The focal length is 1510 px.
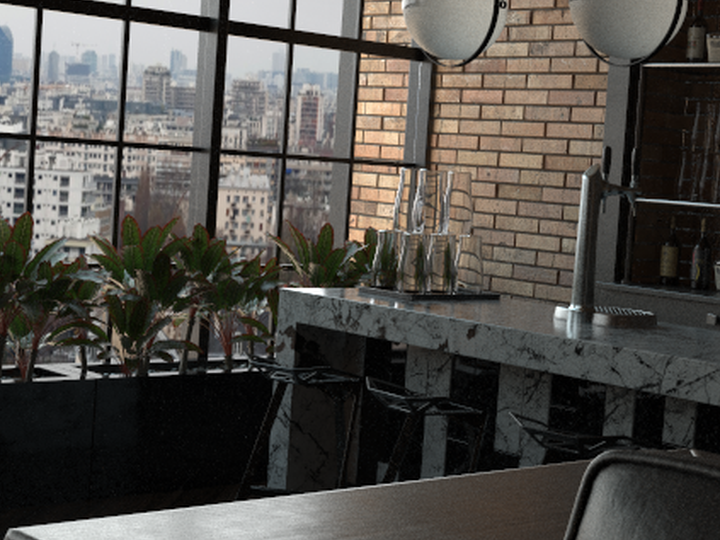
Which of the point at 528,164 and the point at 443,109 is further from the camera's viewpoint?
the point at 443,109

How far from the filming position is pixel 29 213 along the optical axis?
5.63 m

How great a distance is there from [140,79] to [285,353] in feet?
6.23

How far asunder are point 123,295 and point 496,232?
1.89 meters

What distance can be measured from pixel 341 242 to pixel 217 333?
0.78 meters

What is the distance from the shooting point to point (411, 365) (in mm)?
4777

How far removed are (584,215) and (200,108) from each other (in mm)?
2609

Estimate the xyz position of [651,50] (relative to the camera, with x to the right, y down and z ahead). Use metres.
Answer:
(0.83, -0.62, 4.23)

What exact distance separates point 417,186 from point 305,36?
2077mm

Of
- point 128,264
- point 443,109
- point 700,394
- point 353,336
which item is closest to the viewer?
point 700,394

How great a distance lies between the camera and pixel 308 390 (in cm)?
496

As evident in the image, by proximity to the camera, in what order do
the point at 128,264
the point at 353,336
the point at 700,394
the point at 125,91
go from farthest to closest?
the point at 125,91 > the point at 128,264 > the point at 353,336 > the point at 700,394

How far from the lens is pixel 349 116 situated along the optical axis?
708 cm

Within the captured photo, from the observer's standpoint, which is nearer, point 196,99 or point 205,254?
point 205,254

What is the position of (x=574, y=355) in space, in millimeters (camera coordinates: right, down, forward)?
(566, 225, 3957)

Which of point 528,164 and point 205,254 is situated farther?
point 528,164

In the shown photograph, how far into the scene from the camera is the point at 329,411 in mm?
5020

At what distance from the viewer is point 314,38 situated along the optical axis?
22.6 feet

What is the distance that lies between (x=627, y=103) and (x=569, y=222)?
1.99ft

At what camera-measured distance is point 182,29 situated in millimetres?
6472

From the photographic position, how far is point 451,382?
4627 millimetres

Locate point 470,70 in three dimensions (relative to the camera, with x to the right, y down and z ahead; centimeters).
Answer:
(52, -94, 710)

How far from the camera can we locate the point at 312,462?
5.00 metres
